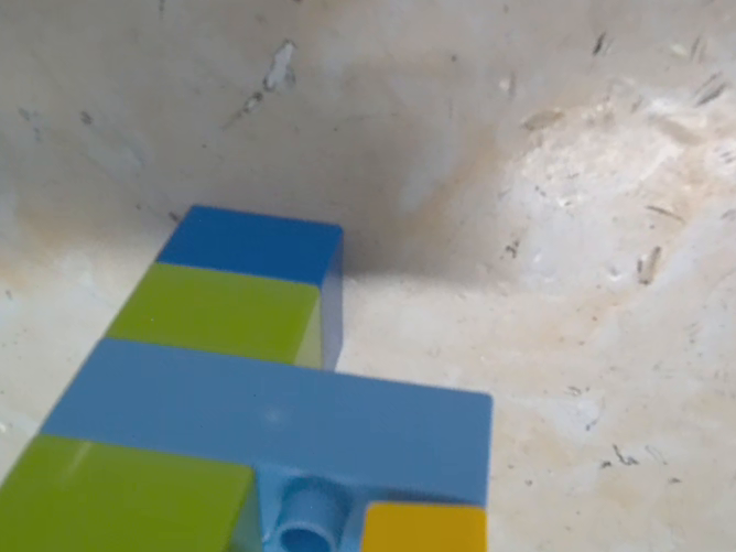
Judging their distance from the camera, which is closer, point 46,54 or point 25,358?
point 46,54

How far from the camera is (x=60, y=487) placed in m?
0.098

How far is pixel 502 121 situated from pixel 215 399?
66 millimetres

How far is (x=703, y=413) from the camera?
0.525ft

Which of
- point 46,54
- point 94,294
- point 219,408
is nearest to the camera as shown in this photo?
point 219,408

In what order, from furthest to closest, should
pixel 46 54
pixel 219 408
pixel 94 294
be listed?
pixel 94 294 → pixel 46 54 → pixel 219 408

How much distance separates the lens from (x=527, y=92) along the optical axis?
0.415ft

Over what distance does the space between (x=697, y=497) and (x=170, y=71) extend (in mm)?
148

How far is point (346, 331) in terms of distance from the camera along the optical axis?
6.57 inches

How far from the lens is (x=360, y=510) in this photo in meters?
0.099

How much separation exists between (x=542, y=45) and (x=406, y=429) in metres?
0.063

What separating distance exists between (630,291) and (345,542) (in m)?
0.077

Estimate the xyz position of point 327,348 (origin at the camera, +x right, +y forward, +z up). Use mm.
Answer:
(-7, 147, -13)

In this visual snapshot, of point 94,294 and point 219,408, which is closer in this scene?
point 219,408

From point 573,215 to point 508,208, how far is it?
1.2 cm

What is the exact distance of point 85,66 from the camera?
5.59 inches

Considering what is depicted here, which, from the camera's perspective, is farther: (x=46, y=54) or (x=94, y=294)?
(x=94, y=294)

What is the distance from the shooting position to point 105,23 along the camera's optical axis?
0.136 m

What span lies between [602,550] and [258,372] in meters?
0.123

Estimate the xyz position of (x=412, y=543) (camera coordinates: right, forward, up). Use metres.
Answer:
(0.006, 0.086, -0.028)

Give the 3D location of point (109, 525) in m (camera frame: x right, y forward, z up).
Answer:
(-0.030, 0.094, -0.028)

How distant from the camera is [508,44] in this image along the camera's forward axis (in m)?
0.123

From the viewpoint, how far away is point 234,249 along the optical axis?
0.140 m
